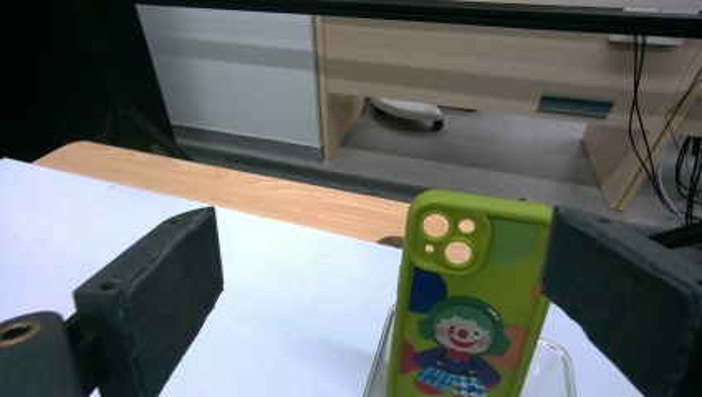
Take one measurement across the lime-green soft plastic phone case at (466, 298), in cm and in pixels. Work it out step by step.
True size: about 7.5 cm
Edge pixels: (397, 291), (547, 308)
Apparent size = sqrt((547 - 397)^2 + (308 - 291)^2) = 151 px
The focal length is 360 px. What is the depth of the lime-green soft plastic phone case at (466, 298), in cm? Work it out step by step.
Depth = focal length * true size / apparent size = 360 * 7.5 / 151 = 17.9 cm
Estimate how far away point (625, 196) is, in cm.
133.9
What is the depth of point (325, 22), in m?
1.29
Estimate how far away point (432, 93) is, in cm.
132.7
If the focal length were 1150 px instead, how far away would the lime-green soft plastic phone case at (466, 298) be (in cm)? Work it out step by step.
Depth = focal length * true size / apparent size = 1150 * 7.5 / 151 = 57.1 cm
